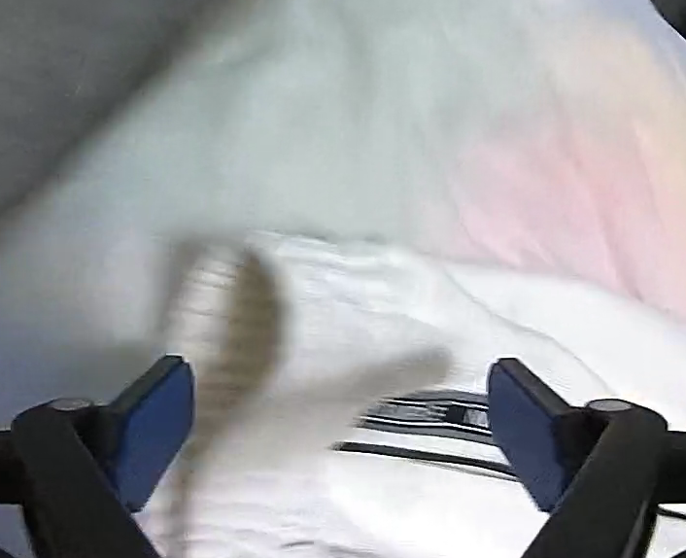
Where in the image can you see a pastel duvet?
(434, 64)
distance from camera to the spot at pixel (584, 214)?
roughly 15.1 inches
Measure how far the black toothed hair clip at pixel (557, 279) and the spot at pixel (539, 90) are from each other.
no black toothed hair clip in this image
